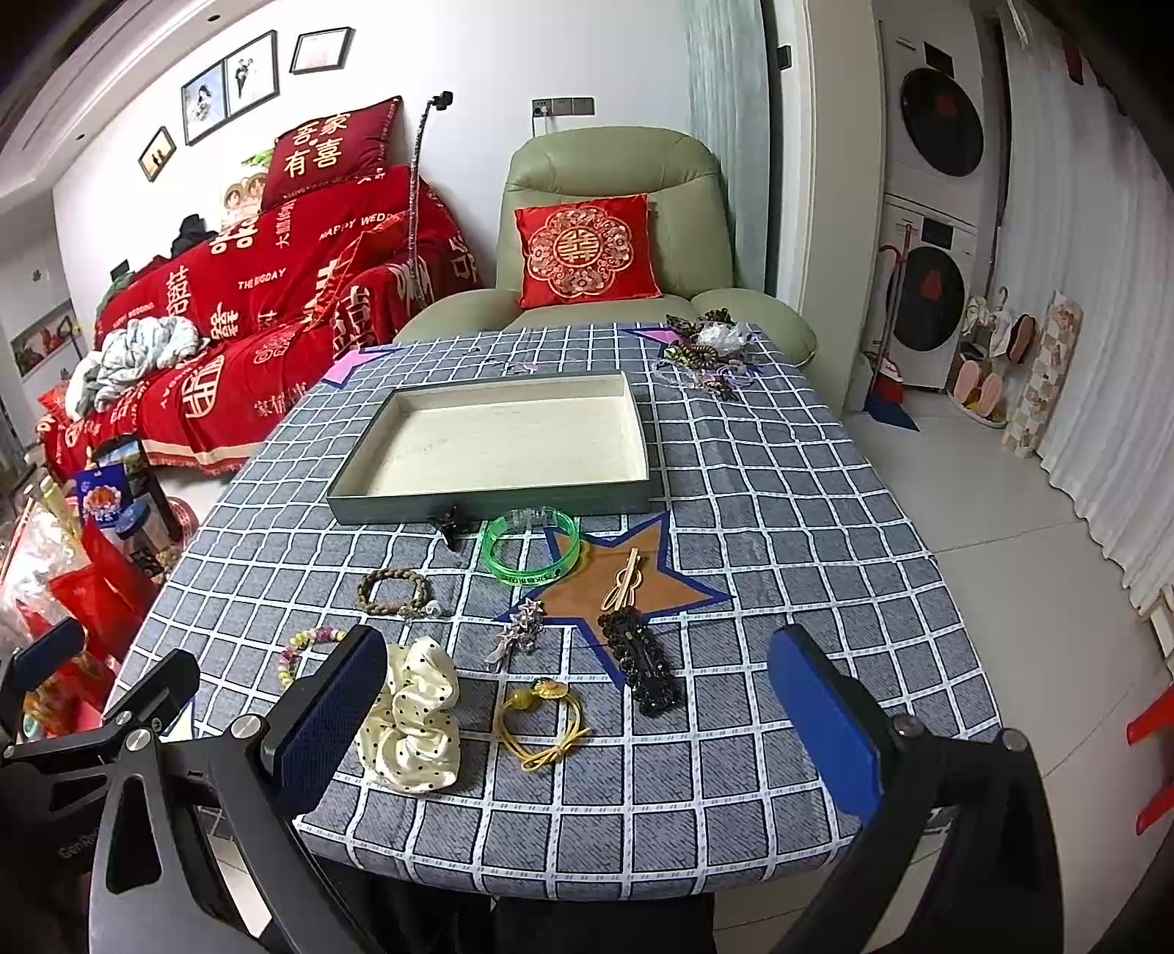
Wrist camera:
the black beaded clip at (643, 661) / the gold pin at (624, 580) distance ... 6.9 cm
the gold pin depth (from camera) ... 32.6 cm
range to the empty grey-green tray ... 37.4 cm
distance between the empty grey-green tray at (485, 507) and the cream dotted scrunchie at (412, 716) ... 19.5 cm
